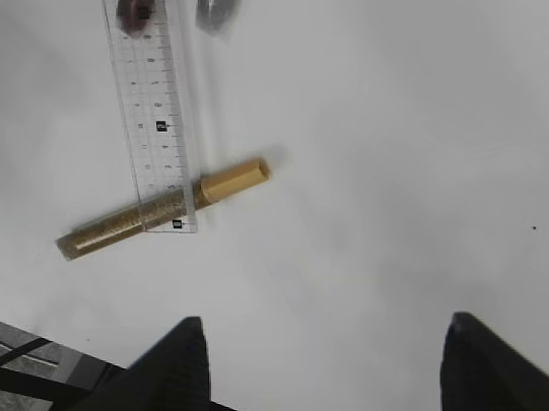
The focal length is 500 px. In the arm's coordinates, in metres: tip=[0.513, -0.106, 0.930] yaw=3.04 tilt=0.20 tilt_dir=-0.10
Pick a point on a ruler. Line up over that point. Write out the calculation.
Ruler: at (147, 58)
Spot straight below the gripper: (372, 161)
Offset right in the image ~ -0.104 m
Offset up in the image ~ 0.047 m
Image right, in the arm's axes = (cos(yaw), sin(yaw)) = (cos(3.04), sin(3.04)) = (-0.995, 0.101)
Image up, in the arm's axes = (-sin(yaw), cos(yaw)) = (-0.101, -0.995)
Move = offset right * image right + offset up * image up = -0.104 * (-0.995, 0.101) + 0.047 * (-0.101, -0.995) = (0.099, -0.057) m
New position = tip + move = (0.513, -0.106) + (0.099, -0.057) = (0.612, -0.163) m
Distance to move = sqrt(0.099**2 + (-0.057)**2) = 0.114 m
Already lined up (within 0.02 m)? 0.114 >= 0.02, so no
